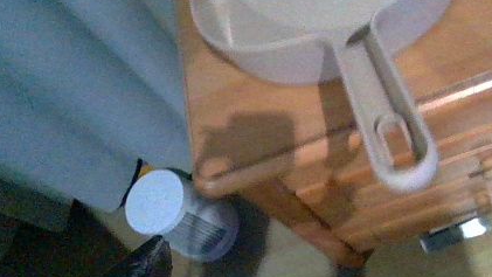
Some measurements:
Is the dustpan handle at pixel x=382, y=104 beyond where the jaws end up after a 31 cm advance along their pointing direction? Reply YES or NO.
Answer: NO
How much lateral travel brings the tool tip in line with the dustpan handle at pixel x=382, y=104?
Answer: 2.8 cm right
